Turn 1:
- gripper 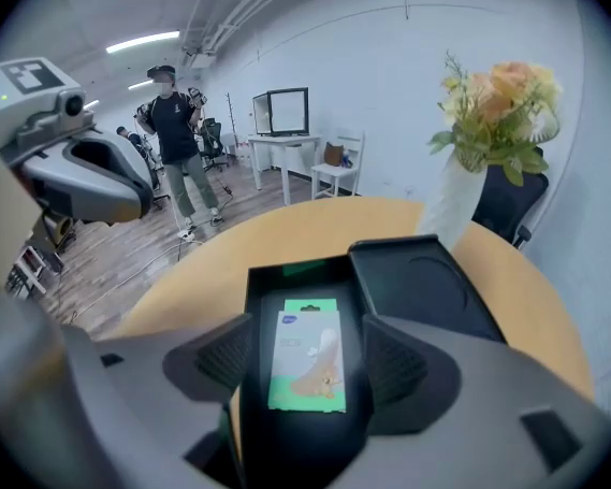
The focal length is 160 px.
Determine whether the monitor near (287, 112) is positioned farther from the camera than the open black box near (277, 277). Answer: Yes
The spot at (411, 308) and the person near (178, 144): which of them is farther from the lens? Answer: The person near (178, 144), it's more distant.
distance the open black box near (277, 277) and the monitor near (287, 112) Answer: Just about 182 centimetres.
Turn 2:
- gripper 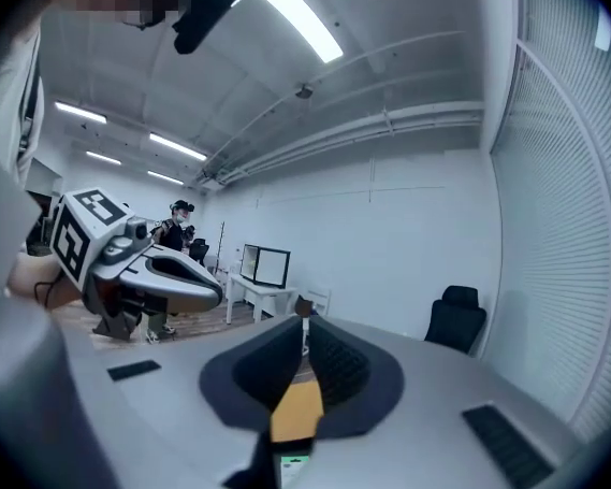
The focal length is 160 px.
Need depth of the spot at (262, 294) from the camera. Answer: It's roughly 179 centimetres from the lens.
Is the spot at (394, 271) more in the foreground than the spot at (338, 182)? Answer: Yes
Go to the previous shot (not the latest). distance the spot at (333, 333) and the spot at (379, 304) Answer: Somewhere around 6 centimetres.
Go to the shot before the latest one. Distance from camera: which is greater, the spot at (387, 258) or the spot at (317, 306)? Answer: The spot at (317, 306) lies farther out.
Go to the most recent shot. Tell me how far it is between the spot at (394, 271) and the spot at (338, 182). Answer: Just about 144 centimetres.
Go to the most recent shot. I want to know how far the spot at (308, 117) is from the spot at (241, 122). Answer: Estimated: 140 centimetres.
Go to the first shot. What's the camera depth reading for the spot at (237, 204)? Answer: Roughly 204 centimetres.
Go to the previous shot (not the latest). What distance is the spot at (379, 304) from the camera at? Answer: Looks like 14 centimetres.
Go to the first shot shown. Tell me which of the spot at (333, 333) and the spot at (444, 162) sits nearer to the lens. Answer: The closer one is the spot at (333, 333).
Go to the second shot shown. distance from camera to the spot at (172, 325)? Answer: Around 172 centimetres.
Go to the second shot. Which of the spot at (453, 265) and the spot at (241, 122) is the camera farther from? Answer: That's the spot at (241, 122).
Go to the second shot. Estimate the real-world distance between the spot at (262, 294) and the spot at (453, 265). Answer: Looks like 204 centimetres.
